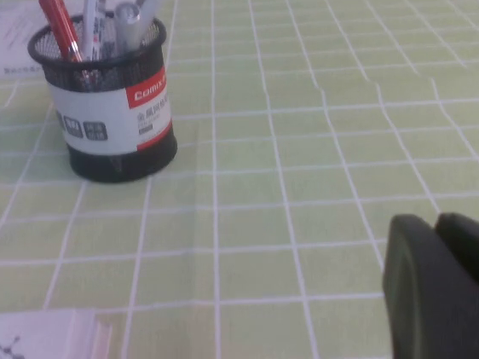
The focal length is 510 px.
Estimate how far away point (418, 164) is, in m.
0.370
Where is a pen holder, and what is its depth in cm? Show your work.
Position in the image: (111, 102)
Edge pixels: (55, 106), (166, 95)
Apparent size = sqrt((166 - 55)^2 + (106 - 95)^2) = 112 px
True size: about 7.3 cm
Distance from the camera = focal length * true size / apparent size = 510 * 7.3 / 112 = 33.2 cm
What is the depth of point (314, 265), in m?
0.300
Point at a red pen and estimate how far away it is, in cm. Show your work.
Position in the image: (50, 0)
Edge pixels: (49, 22), (68, 14)
Apparent size = sqrt((68 - 49)^2 + (22 - 14)^2) = 21 px
True size: about 1.4 cm
Distance from the camera = focal length * true size / apparent size = 510 * 1.4 / 21 = 34.0 cm
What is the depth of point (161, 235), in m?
0.326
